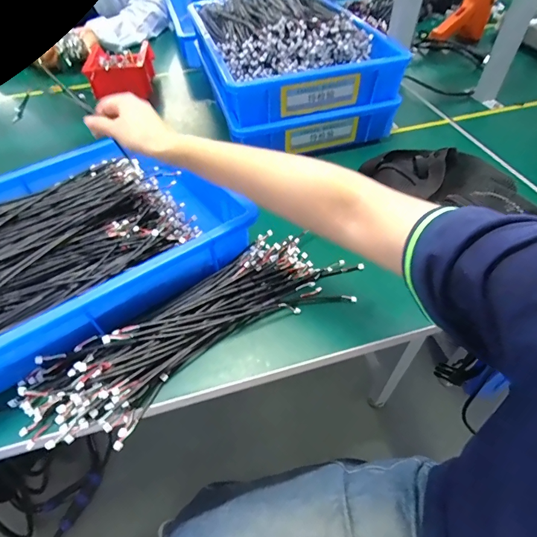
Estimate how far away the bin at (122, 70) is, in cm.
78.6
